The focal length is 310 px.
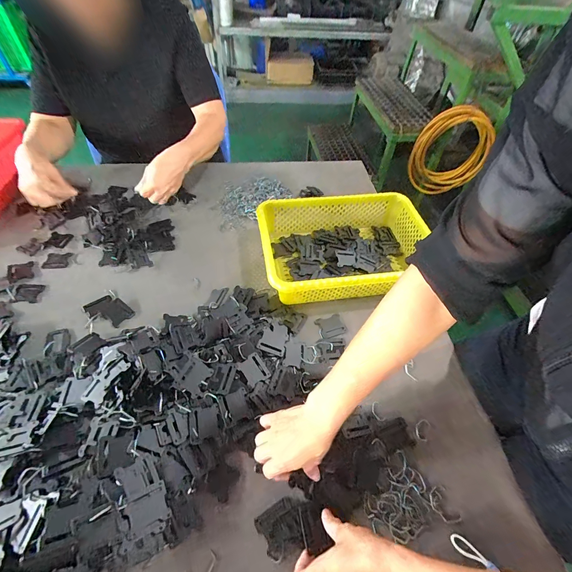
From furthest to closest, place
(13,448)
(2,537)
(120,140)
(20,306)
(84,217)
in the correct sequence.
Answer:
(120,140)
(84,217)
(20,306)
(13,448)
(2,537)

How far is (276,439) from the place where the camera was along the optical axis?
15.17 inches

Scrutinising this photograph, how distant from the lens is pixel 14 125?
2.512 feet

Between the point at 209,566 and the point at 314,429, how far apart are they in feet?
0.692

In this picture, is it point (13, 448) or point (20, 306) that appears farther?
point (20, 306)

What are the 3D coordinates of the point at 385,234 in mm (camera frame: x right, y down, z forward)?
(249, -129, 763)

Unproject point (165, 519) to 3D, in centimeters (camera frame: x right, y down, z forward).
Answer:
(-15.1, 29.2, 38.1)

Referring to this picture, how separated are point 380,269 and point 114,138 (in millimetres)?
1076

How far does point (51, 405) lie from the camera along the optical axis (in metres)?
0.461

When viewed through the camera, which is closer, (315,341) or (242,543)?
(242,543)

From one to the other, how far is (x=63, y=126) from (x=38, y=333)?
0.603 m

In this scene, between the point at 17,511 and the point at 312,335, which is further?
the point at 312,335

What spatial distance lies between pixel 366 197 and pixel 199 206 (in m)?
0.435

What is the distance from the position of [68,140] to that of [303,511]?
3.561 ft

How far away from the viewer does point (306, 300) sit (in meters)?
0.612

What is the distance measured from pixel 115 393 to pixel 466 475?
0.528 meters

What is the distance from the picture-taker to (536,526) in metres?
0.396

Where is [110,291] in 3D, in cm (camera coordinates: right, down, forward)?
(-35.0, 1.1, 60.7)

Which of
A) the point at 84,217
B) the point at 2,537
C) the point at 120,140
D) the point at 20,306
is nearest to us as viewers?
the point at 2,537

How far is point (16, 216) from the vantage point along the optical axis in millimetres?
735

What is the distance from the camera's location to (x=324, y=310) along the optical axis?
619 millimetres

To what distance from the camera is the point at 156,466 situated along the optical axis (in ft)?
1.362

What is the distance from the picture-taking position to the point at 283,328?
22.38 inches
